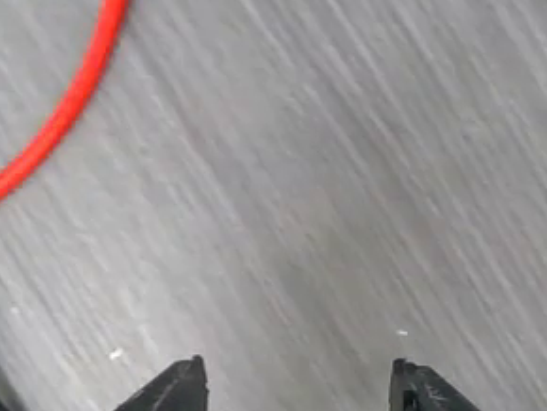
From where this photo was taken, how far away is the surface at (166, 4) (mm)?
Maybe 224 mm.
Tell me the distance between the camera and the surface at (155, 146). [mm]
Somewhere near 222 mm.
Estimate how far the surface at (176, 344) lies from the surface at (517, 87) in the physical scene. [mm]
roughly 126 mm
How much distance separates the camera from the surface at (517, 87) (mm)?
The surface at (517, 87) sits about 219 mm away.
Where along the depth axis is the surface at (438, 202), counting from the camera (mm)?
That's 218 mm.
